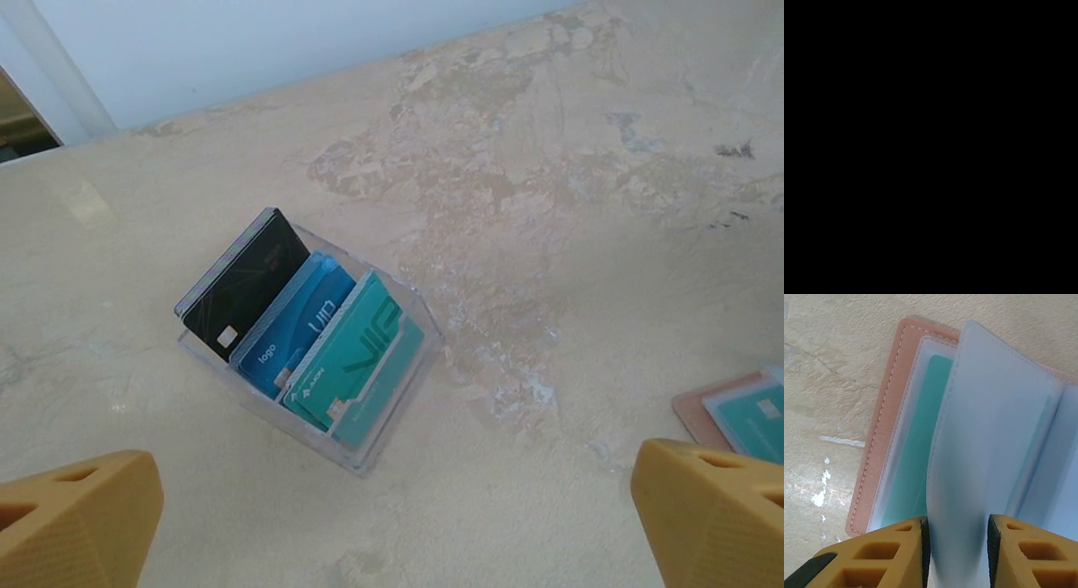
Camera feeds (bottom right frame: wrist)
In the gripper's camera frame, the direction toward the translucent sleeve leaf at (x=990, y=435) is up.
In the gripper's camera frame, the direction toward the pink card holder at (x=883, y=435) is up.
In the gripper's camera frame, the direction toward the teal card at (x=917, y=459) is up.
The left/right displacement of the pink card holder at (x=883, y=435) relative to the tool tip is 36 millimeters left.
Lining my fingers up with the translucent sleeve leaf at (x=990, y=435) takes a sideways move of 12 millimeters right.
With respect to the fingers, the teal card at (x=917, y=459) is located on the left.
